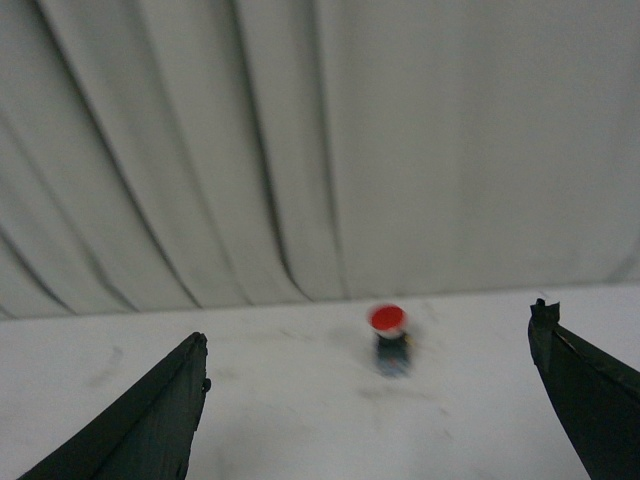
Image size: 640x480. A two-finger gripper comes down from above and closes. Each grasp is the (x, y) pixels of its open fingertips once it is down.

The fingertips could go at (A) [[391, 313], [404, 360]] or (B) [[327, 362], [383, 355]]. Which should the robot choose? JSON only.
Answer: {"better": "A", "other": "finger_hits_object"}

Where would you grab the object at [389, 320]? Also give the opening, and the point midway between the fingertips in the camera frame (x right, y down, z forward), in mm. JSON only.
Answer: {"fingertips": [[362, 339], [417, 333]], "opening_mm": 59, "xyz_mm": [74, 99, 428]}

